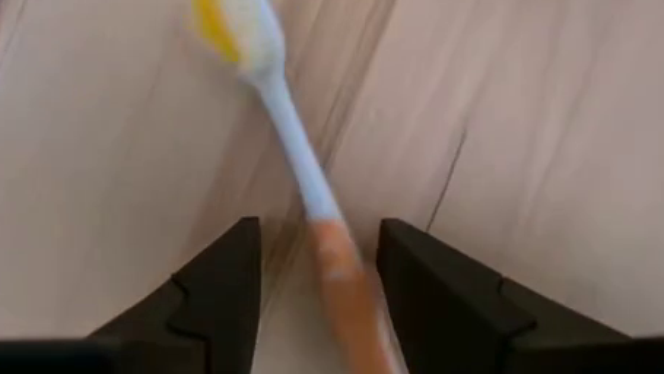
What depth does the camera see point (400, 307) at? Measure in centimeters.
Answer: 9.7
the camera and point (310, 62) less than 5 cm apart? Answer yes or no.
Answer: No.
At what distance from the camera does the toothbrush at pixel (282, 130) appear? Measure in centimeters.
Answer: 9.7
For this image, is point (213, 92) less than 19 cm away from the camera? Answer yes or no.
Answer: Yes.
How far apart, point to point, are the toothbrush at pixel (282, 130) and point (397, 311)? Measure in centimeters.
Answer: 4.3
